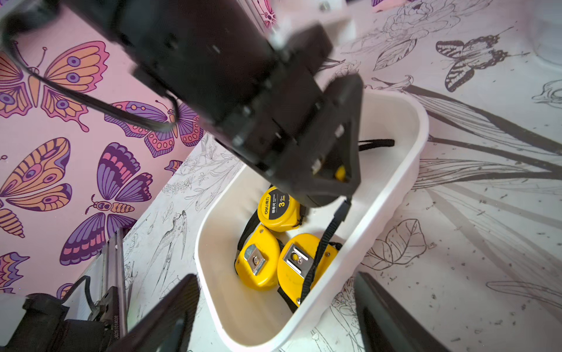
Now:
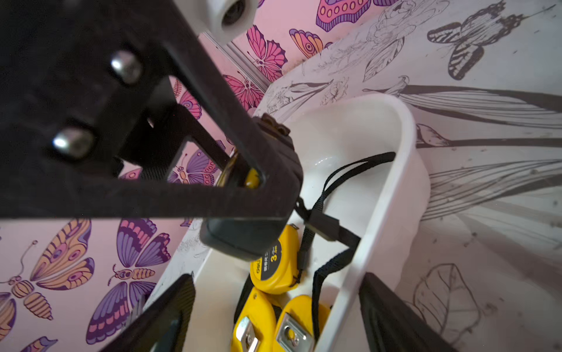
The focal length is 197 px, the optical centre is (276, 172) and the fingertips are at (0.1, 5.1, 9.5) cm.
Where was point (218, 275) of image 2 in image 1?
[226, 212]
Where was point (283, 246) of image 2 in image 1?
[291, 197]
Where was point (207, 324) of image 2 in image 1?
[215, 248]
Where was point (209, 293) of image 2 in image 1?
[216, 225]
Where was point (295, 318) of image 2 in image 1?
[299, 247]
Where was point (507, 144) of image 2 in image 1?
[470, 148]
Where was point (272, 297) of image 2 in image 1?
[274, 233]
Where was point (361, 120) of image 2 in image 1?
[385, 112]
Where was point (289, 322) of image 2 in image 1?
[295, 249]
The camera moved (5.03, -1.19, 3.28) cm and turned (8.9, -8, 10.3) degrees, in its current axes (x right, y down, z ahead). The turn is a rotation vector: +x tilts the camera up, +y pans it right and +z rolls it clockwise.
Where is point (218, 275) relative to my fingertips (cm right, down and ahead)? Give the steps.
Same point in image 1: (226, 212)
Lens distortion: small
With the camera's turn undone = (226, 212) rotated by (-8.9, 8, -10.3) degrees = (264, 250)
Disparity in x = 264 − 218 = 46 px
Pixels from centre = 264 − 276 = -12 px
Depth = (focal length × move right − pixels from centre × move ahead) / disparity = (197 × 5.03 − (-12) × 3.28) / 46 = (990.91 − (-39.36)) / 46 = 1030.27 / 46 = 22.4 cm
Right of the camera ≈ -6.6 cm
Down from the camera ≈ 10.8 cm
From the fingertips = (right, down, depth) − fingertips = (-6.6, 10.8, 22.4) − (0.1, 5.1, 9.5) = (-6.7, 5.7, 12.9) cm
Would closing now pinch that exact spot? no
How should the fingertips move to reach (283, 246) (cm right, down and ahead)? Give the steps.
Same point in image 1: (291, 197)
Lens distortion: small
With the camera's turn undone = (291, 197) rotated by (-8.9, 8, -10.3) degrees = (327, 224)
Disparity in x = 327 − 283 = 44 px
Pixels from centre = 327 − 276 = 51 px
Depth = (focal length × move right − pixels from centre × move ahead) / disparity = (197 × 5.03 − 51 × 3.28) / 44 = (990.91 − 167.28) / 44 = 823.63 / 44 = 18.7 cm
Right of the camera ≈ 0.7 cm
Down from the camera ≈ 6.5 cm
From the fingertips = (right, down, depth) − fingertips = (0.7, 6.5, 18.7) − (0.1, 5.1, 9.5) = (0.6, 1.4, 9.2) cm
Would closing now pinch that exact spot? no
